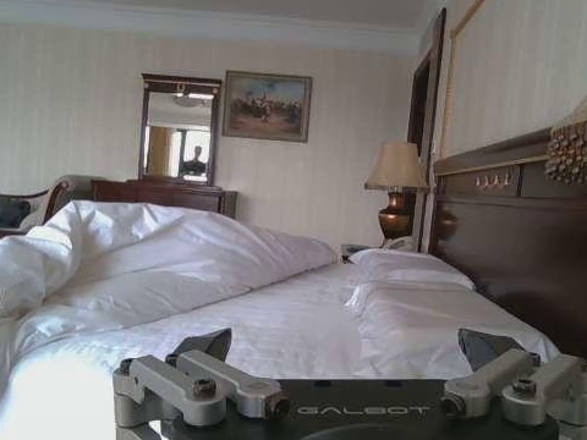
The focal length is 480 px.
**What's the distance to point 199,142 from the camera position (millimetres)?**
4529 millimetres

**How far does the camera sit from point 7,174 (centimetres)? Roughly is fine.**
475 centimetres

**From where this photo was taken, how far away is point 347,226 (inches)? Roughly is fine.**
177 inches

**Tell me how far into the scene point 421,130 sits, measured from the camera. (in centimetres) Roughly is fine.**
420 centimetres

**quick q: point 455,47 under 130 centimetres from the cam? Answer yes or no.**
No

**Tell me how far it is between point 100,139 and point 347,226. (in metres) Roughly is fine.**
2.47 metres

